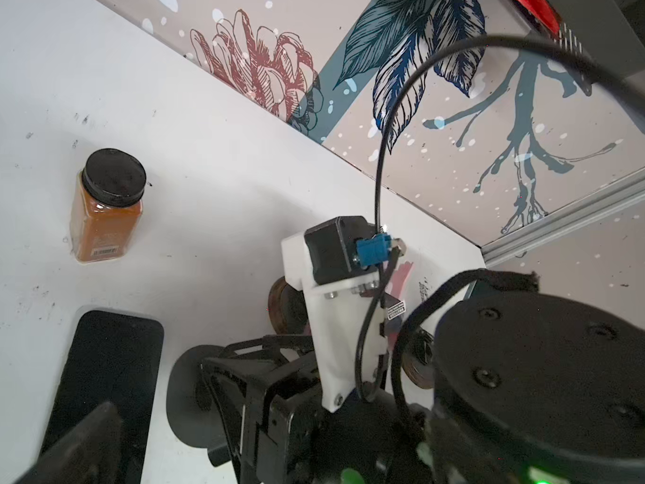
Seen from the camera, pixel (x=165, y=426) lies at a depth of 26 cm.
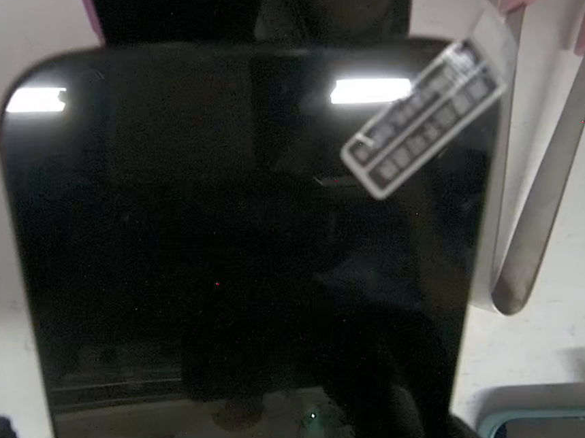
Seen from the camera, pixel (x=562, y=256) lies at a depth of 21 cm.
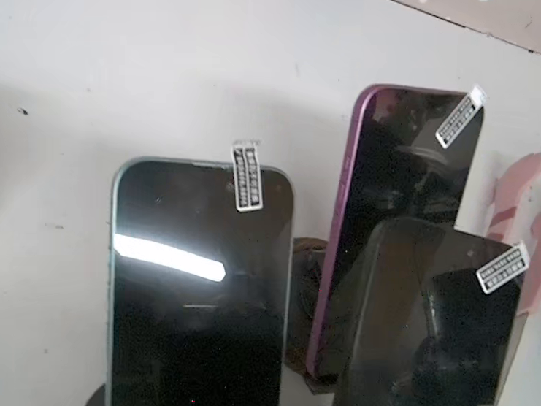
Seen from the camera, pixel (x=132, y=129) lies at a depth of 35 cm.
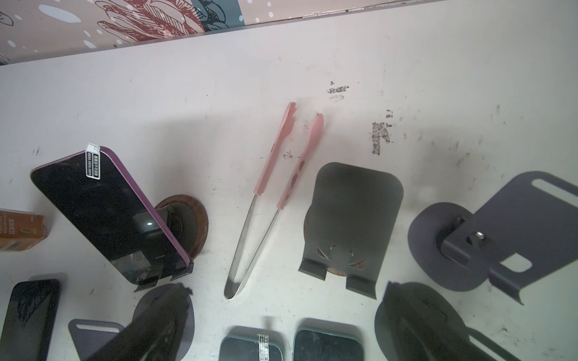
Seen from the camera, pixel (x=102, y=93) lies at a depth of 39 cm.
